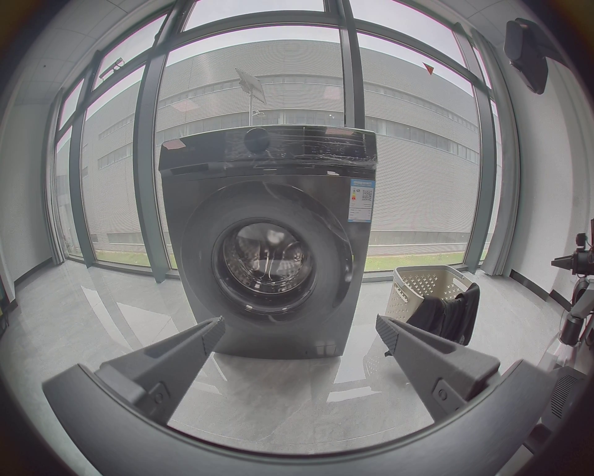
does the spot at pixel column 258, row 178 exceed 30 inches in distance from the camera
No
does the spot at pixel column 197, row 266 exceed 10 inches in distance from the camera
Yes
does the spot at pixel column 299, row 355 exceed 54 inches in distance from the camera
No
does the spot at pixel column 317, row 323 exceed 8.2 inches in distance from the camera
Yes
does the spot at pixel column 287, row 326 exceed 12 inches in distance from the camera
Yes
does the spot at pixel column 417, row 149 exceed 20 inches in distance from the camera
Yes
